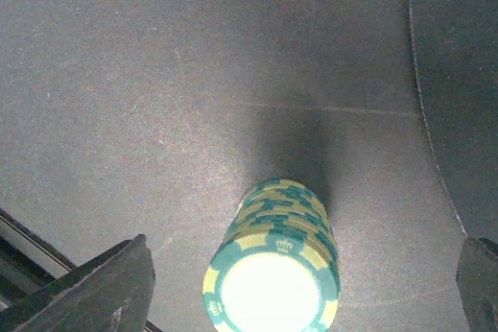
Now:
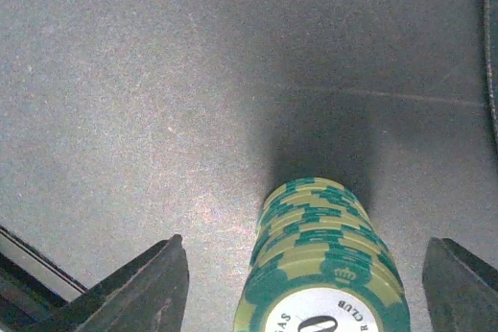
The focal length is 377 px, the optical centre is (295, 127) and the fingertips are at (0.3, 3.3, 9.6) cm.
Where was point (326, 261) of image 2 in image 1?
[270, 235]
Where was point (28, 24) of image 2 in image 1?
[47, 60]
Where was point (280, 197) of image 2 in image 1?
[251, 195]
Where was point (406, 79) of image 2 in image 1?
[352, 95]
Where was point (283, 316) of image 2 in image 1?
[237, 276]
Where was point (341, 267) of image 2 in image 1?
[280, 239]
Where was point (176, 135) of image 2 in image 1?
[166, 147]
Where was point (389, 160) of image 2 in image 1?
[342, 163]
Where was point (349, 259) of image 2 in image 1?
[288, 234]
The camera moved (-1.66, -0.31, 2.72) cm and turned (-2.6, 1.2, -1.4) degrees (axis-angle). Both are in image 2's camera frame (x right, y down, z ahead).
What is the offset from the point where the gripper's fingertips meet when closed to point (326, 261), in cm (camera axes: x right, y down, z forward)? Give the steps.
Same point in image 1: (270, 235)
Lens distortion: small
With the camera's turn undone = (270, 235) rotated by (2.6, -1.2, 1.4) degrees = (260, 216)
Parallax in x = 260 - 326 = -66 px
Pixels from centre = 260 - 295 = -35 px
Depth = (focal length × move right - pixels from centre × move ahead) / parallax = (377 × (-1.66) - (-35) × 2.72) / (-66) = (-625.82 - (-95.2)) / (-66) = -530.62 / (-66) = 8.0 cm
Right of the camera = (x - centre x) × depth / focal length = (326 - 295) × 8.0 / 377 = 0.7 cm
Down from the camera = (y - centre y) × depth / focal length = (261 - 127) × 8.0 / 377 = 2.8 cm
Offset = (right, down, depth) - fingertips = (0.7, 2.8, 8.0) - (0.3, 3.3, 9.6) = (0.4, -0.5, -1.6) cm
Would the fingertips close on that exact spot? maybe
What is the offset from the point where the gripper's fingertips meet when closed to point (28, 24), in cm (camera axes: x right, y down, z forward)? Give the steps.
Same point in image 1: (47, 60)
Lens distortion: small
With the camera's turn undone = (47, 60) rotated by (2.6, -1.2, 1.4) degrees = (35, 35)
Parallax in y = 35 - 24 = 11 px
Pixels from centre = 35 - 127 = -92 px
Depth = (focal length × move down - pixels from centre × move ahead) / parallax = (377 × (-0.31) - (-92) × 2.72) / 11 = (-116.87 - (-250.24)) / 11 = 133.37 / 11 = 12.1 cm
Right of the camera ≈ -8.7 cm
Down from the camera ≈ -3.4 cm
Offset = (right, down, depth) - fingertips = (-8.7, -3.4, 12.1) - (0.3, 3.3, 9.6) = (-9.0, -6.7, 2.5) cm
Would the fingertips close on that exact spot? no
